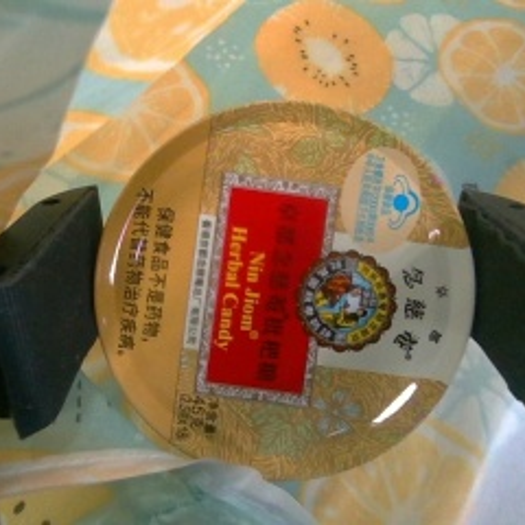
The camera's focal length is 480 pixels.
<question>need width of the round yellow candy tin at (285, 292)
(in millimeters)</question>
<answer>~64mm</answer>
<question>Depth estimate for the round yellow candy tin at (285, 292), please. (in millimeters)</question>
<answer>~80mm</answer>
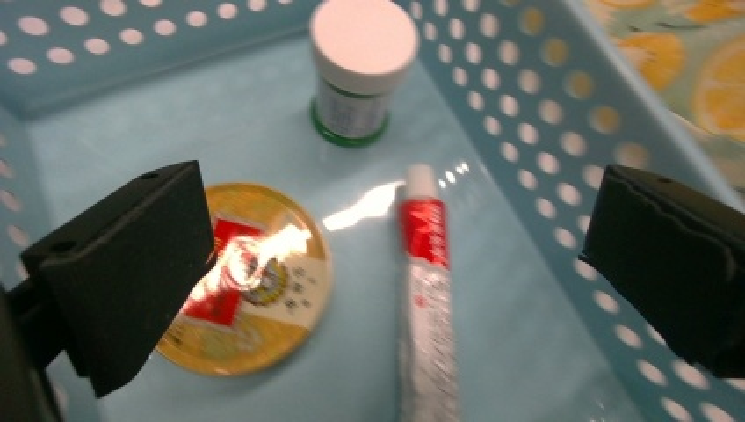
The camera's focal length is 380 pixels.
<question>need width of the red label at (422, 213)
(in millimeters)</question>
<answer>~17mm</answer>
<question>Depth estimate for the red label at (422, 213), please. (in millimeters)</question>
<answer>~159mm</answer>
